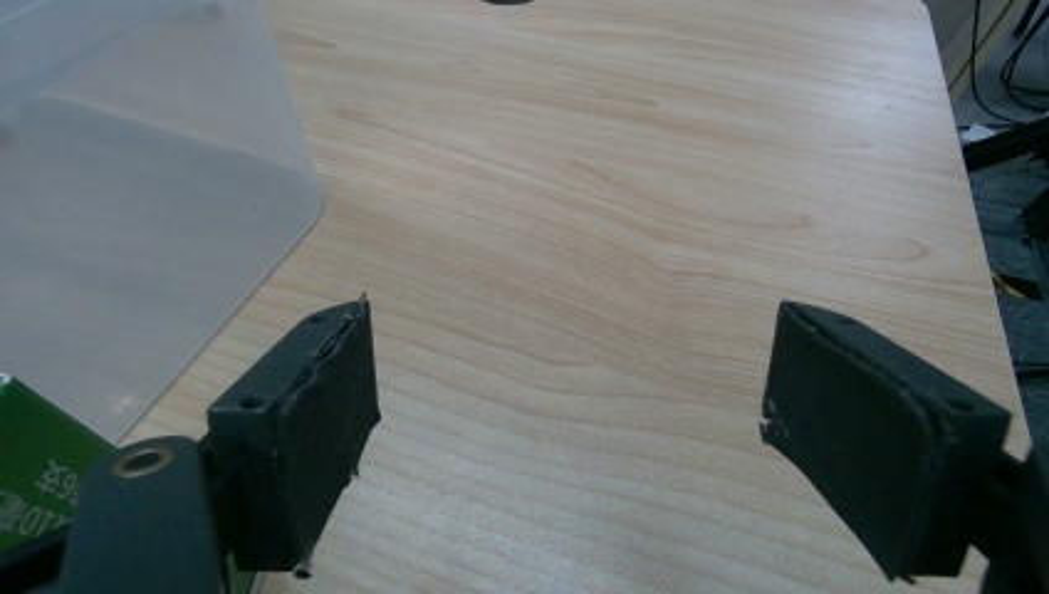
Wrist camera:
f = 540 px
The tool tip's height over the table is 5 cm.
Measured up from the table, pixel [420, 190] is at 0 cm.
